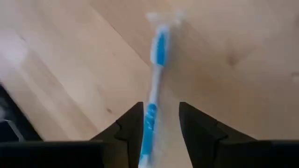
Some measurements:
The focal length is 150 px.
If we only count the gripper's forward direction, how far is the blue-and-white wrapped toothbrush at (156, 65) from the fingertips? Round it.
1 inch

